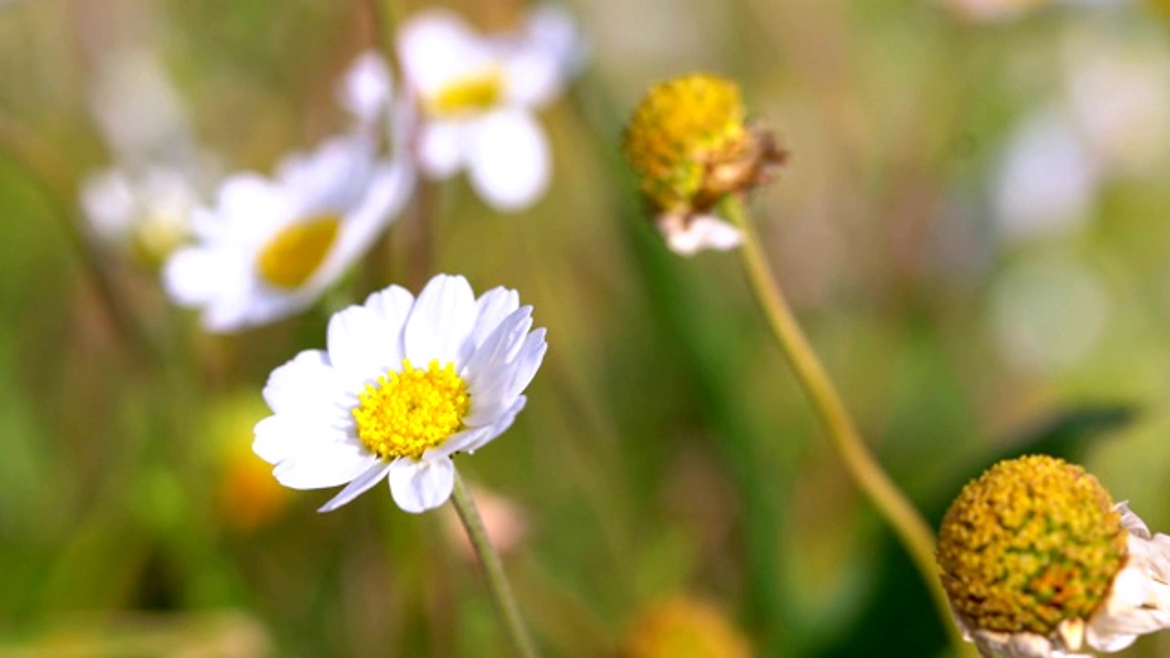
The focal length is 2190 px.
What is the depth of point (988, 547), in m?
0.13
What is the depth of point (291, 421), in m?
0.14
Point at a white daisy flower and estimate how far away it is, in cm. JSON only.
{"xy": [403, 392], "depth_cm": 14.4}
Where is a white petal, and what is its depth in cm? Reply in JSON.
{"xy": [324, 468], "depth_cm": 14.0}
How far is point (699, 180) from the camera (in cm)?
15.7
